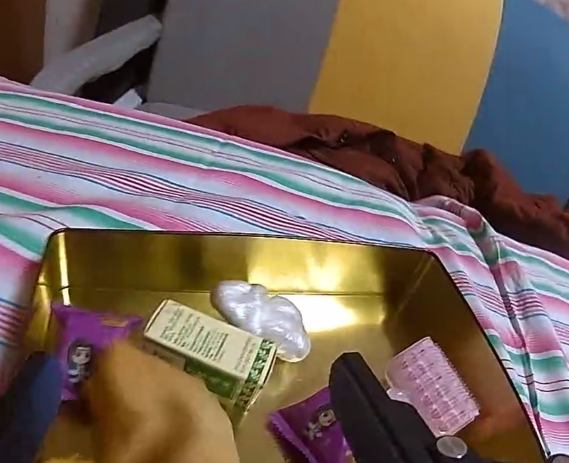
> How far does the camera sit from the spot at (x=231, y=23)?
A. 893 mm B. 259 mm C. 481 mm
A
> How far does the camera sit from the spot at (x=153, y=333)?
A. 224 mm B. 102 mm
A
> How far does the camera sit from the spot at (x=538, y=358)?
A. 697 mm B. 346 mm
B
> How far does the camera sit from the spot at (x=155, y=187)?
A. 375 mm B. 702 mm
A
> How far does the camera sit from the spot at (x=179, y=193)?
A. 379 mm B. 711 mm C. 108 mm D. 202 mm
A
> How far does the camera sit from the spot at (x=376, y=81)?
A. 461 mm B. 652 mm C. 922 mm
C
